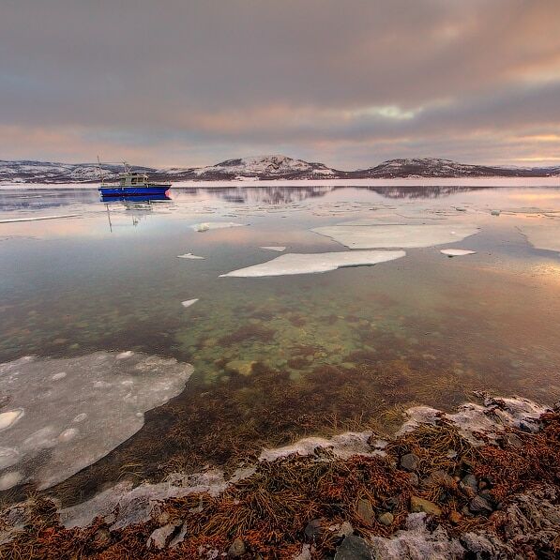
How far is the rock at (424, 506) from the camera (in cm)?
257.2
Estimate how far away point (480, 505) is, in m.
2.527
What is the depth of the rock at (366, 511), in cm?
253.7
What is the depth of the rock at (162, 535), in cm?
238.3
